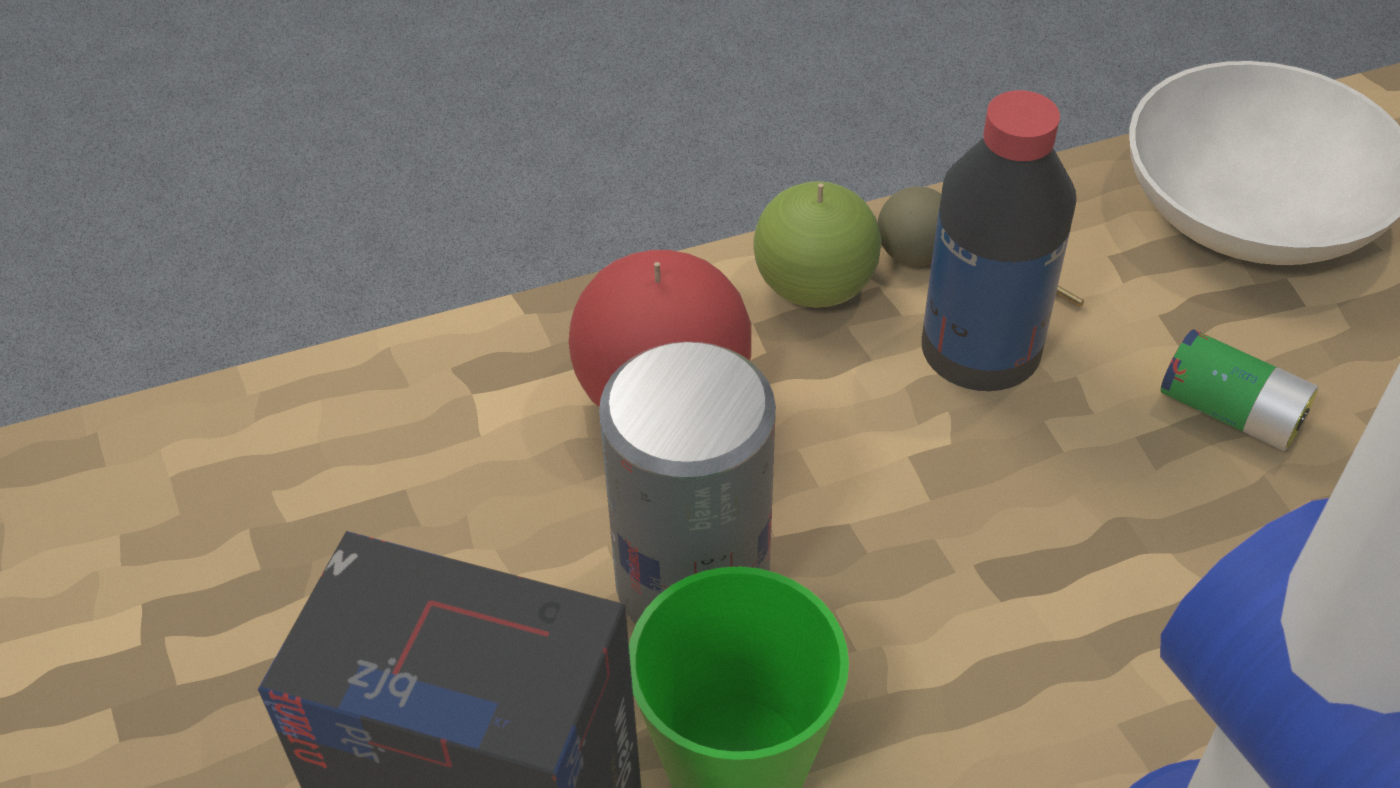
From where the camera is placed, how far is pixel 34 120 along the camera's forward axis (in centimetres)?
236.2

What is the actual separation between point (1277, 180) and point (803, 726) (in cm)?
41.9

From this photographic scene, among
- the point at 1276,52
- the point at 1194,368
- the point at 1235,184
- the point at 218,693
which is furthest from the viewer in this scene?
the point at 1276,52

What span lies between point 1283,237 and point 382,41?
6.218ft

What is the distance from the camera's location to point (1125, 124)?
2325mm

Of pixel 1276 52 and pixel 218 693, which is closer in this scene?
pixel 218 693

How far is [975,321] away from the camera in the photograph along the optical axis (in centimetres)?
72.3

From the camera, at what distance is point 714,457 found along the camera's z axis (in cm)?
57.8

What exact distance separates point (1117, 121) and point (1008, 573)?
177.3cm

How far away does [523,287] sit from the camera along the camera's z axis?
6.977 ft

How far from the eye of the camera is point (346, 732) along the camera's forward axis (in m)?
0.475

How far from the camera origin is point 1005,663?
66.1cm

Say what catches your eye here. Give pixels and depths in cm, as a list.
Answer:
- bowl [1267,161]: 85.2 cm
- bottle [999,248]: 68.6 cm

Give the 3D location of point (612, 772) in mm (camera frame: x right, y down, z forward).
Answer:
(-29, 125, 526)

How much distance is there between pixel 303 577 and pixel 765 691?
0.685ft

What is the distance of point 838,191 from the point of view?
76.6 centimetres

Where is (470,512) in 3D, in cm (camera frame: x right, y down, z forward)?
(-10.2, 5.3, 71.4)

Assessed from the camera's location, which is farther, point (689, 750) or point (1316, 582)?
point (689, 750)
